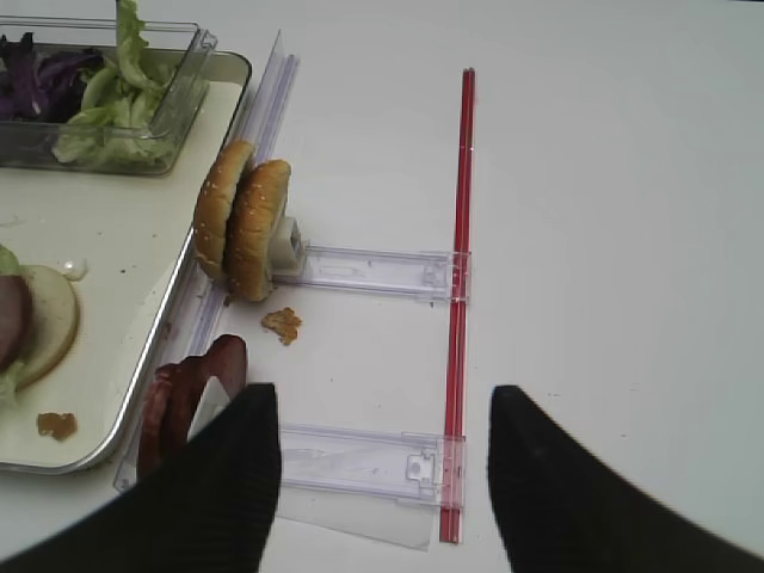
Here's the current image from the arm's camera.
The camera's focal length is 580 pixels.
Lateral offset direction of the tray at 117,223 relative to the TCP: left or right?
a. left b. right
a
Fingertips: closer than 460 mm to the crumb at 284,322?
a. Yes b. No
a
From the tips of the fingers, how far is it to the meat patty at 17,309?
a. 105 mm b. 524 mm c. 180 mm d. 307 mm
d
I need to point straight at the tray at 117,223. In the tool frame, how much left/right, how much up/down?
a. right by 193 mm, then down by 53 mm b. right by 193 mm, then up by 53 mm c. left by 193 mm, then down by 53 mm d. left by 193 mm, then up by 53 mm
c
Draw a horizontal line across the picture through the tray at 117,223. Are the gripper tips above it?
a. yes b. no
b
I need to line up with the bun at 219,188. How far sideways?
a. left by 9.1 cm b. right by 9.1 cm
a
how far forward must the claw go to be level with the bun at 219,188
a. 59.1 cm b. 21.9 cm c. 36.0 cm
b
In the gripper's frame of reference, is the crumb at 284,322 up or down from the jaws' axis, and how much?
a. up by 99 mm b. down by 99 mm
b
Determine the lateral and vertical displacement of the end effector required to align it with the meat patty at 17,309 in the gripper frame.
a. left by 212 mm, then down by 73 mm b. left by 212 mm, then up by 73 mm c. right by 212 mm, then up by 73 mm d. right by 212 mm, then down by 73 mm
a
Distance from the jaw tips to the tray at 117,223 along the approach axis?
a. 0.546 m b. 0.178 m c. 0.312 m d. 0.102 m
c
